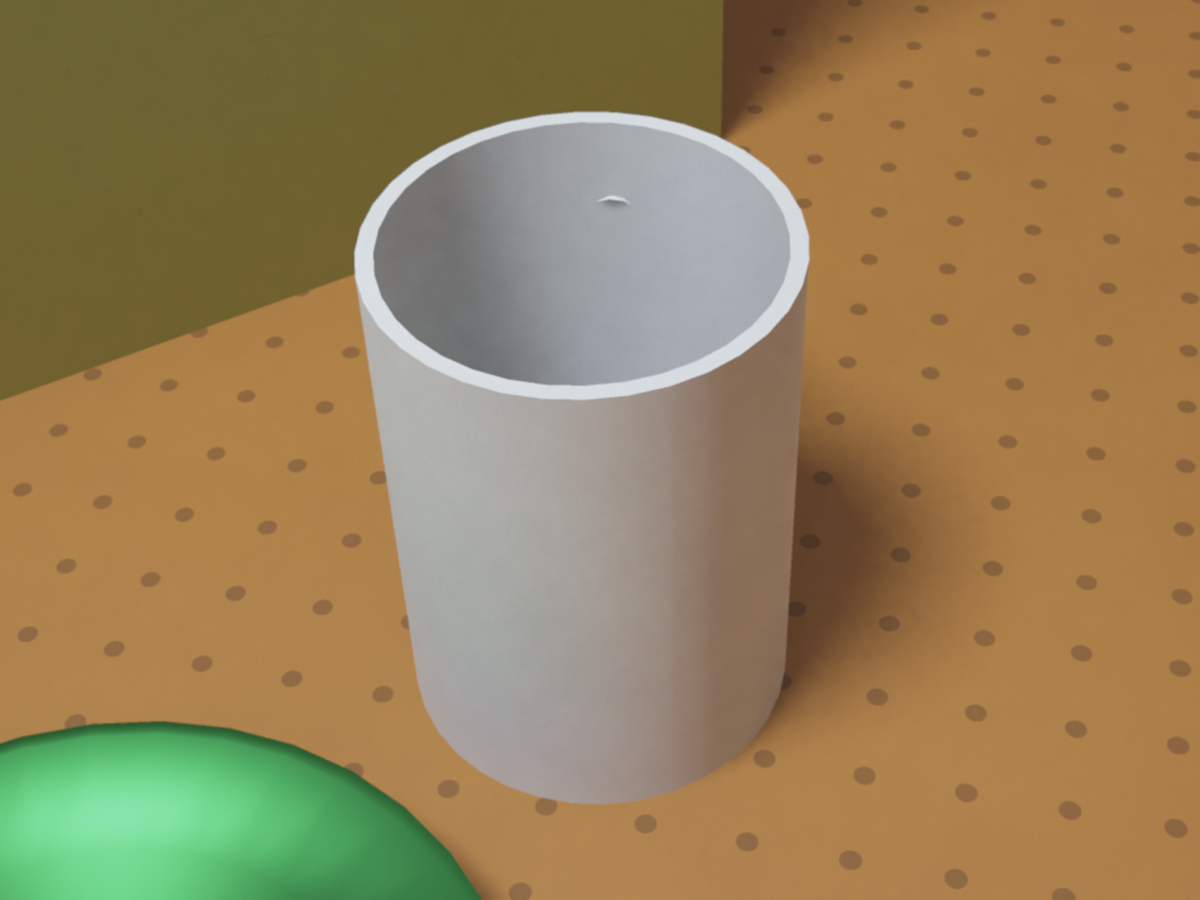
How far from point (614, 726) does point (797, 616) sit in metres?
0.063

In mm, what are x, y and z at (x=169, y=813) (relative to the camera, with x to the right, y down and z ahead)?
(-78, 66, 353)

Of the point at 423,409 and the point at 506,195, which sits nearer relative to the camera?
the point at 423,409

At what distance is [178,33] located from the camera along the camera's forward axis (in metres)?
0.415

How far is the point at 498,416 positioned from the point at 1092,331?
20.8 cm

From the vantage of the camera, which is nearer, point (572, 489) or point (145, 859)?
point (572, 489)

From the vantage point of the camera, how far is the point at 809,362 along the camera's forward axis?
453mm

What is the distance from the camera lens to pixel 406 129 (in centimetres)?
46.1

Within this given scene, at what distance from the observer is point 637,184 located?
0.352 m

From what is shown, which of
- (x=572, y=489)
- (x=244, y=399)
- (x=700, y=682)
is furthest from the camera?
(x=244, y=399)

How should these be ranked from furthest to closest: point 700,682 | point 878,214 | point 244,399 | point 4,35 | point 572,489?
1. point 878,214
2. point 244,399
3. point 4,35
4. point 700,682
5. point 572,489

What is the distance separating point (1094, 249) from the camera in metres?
0.479

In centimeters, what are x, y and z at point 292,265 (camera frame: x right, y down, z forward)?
(-7.5, -4.5, 47.0)

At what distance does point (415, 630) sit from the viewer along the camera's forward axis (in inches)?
14.41

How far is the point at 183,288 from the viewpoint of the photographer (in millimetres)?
458

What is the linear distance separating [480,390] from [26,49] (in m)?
0.162

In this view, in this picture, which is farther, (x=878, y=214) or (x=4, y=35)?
(x=878, y=214)

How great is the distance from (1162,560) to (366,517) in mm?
170

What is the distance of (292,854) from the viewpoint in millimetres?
346

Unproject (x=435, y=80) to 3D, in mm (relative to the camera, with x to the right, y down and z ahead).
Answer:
(-39, -87, 456)

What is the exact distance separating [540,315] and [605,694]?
0.251ft

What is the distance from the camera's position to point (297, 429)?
44.2 centimetres

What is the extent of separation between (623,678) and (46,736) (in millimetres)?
108
